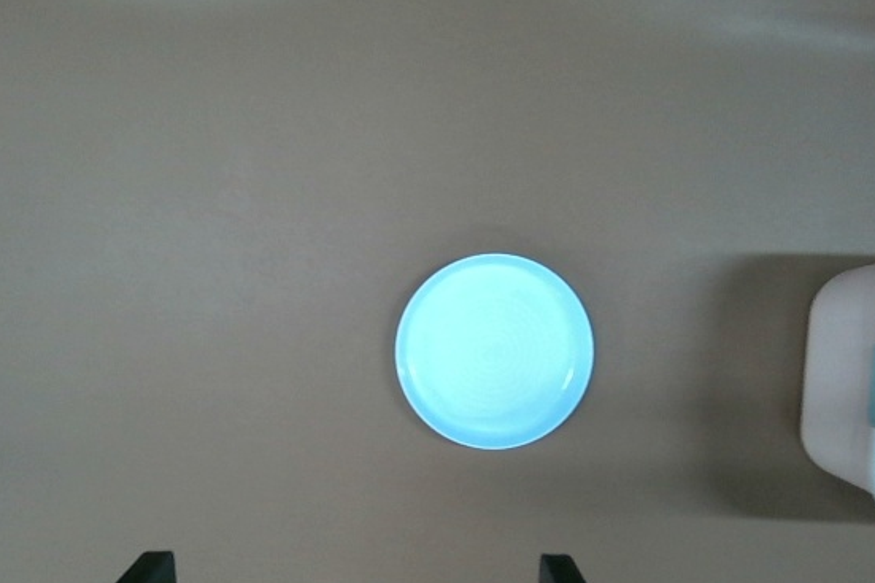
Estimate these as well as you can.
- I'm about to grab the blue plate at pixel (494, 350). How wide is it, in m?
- about 0.188 m
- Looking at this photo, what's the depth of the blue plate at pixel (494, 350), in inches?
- about 23.6 in
